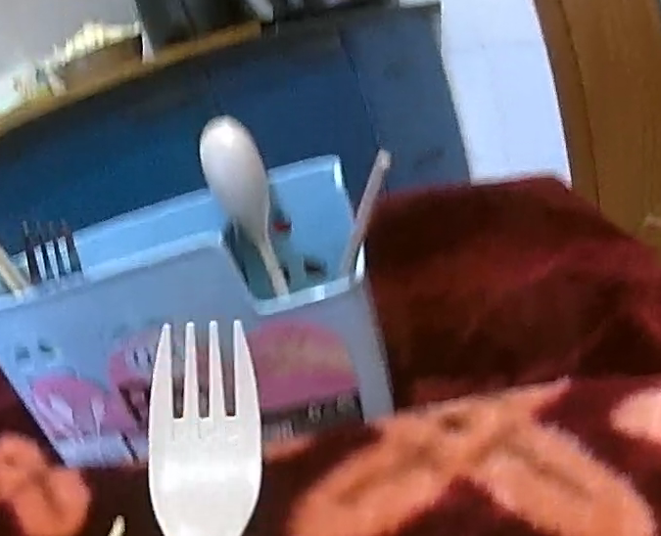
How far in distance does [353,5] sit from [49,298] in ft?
4.281

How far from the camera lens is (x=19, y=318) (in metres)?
0.252

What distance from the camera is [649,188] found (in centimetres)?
132.2

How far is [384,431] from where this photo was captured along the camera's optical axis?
0.837 feet

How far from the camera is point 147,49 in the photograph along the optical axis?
1.262 metres

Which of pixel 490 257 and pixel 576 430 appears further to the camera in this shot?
pixel 490 257

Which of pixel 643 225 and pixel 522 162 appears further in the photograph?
pixel 522 162

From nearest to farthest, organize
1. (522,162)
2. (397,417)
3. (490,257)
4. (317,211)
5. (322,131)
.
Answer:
1. (397,417)
2. (317,211)
3. (490,257)
4. (322,131)
5. (522,162)

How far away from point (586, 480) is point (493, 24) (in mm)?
1416

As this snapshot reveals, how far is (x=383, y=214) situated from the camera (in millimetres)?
528

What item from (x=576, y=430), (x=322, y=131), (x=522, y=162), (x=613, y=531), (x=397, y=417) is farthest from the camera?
(x=522, y=162)

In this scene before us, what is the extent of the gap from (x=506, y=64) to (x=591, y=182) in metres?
0.348

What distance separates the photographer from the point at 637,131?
1.282m

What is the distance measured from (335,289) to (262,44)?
2.985ft

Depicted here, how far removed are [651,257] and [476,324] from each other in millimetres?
134

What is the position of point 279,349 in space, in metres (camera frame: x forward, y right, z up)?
(0.256, -0.022, -0.035)

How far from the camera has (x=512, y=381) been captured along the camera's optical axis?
0.299 m

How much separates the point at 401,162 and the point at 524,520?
123.8cm

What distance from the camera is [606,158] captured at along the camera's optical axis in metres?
1.365

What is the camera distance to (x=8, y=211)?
717 mm

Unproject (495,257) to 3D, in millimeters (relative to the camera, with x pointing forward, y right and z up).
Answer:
(390, 109, 11)

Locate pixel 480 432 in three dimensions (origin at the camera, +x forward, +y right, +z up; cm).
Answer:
(23.8, 6.3, -6.4)

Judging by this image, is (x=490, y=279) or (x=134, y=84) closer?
(x=490, y=279)
